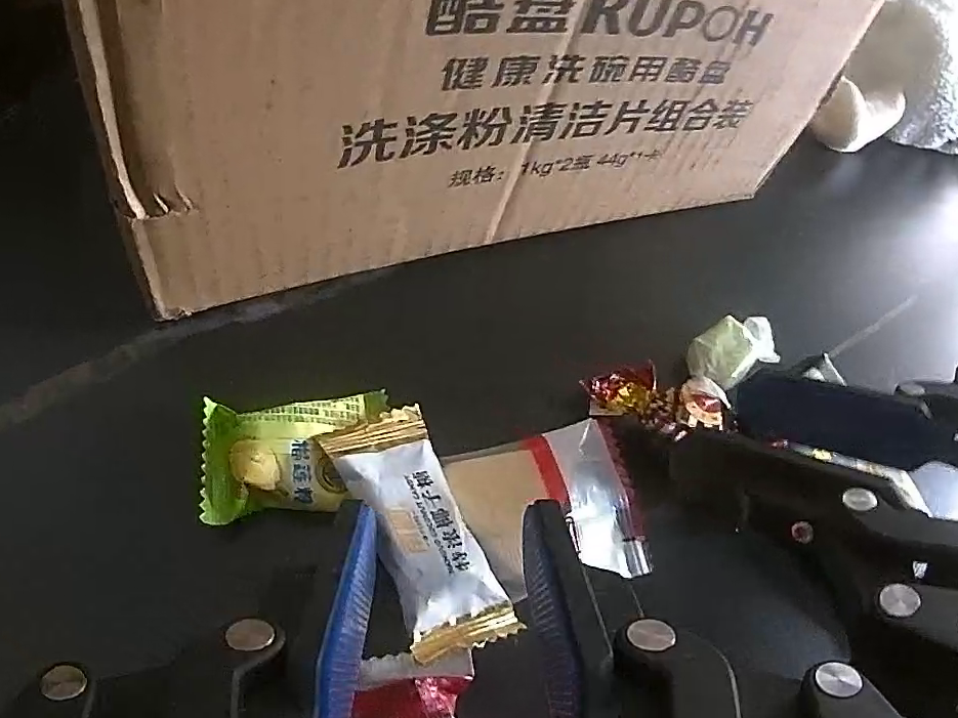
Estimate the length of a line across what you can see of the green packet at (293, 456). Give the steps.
Actual size ≈ 2.5 cm
Endpoints: (291, 403), (295, 508)
Apparent size = √((295 − 291)² + (508 − 403)²) = 105 px
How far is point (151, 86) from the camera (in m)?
0.10
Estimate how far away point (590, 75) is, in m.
0.14
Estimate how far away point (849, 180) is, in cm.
27.5
